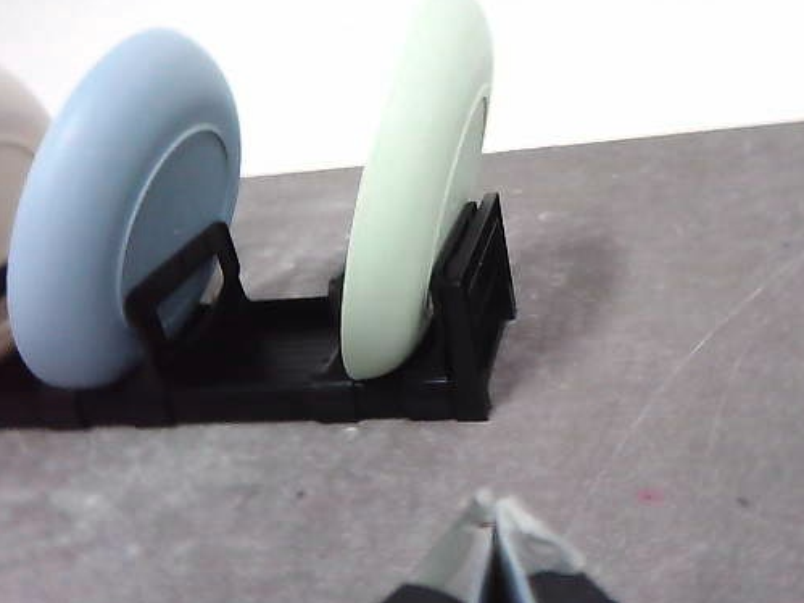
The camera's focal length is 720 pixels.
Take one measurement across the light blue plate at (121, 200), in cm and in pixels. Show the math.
Actual span ≈ 18.0 cm
Edge pixels: (23, 357), (213, 61)
Span in pixels = √((213 − 23)² + (357 − 61)²) = 352 px
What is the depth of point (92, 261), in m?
0.333
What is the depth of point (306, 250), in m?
0.608
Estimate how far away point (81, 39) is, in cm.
76.3
